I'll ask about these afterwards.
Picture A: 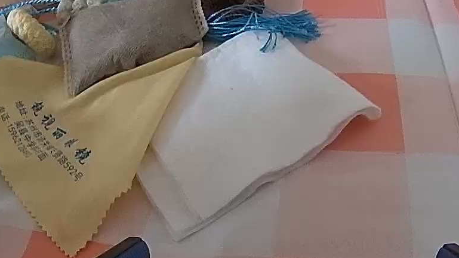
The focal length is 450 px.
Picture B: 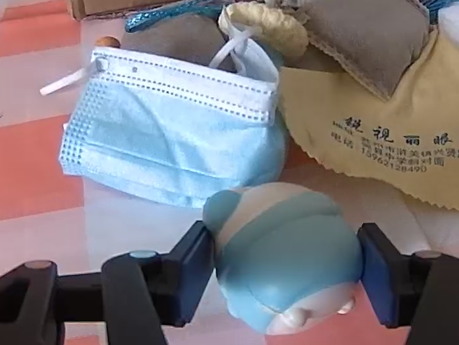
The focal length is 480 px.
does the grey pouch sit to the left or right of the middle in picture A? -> left
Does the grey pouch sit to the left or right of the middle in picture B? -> right
